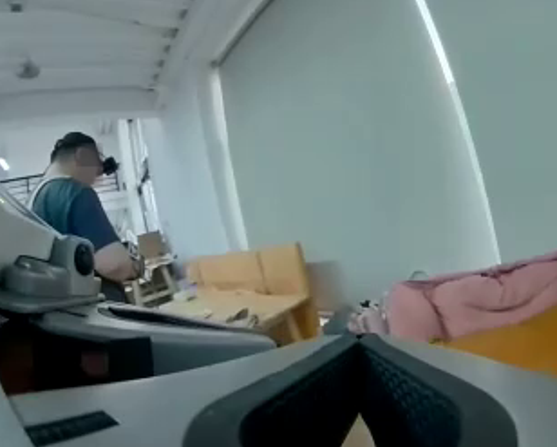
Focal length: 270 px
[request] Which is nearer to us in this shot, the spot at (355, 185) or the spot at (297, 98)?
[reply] Closer: the spot at (355, 185)
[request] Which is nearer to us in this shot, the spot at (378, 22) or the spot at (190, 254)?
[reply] Closer: the spot at (378, 22)
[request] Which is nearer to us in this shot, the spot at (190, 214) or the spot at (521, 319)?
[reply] Closer: the spot at (521, 319)
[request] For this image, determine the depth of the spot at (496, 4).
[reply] Estimated at 1.8 feet.
